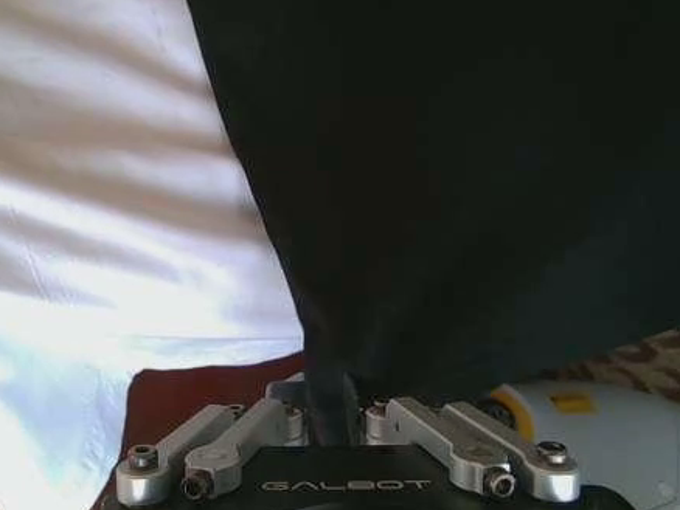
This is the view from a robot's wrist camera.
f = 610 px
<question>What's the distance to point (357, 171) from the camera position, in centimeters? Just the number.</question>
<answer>29.9</answer>
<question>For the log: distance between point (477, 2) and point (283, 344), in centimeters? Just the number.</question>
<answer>21.2</answer>
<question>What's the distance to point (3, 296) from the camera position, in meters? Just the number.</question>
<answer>0.229</answer>
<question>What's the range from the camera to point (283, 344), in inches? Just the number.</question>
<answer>11.2</answer>
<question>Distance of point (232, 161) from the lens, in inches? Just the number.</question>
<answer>11.0</answer>
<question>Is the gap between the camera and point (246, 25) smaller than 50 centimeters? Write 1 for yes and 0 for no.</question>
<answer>1</answer>
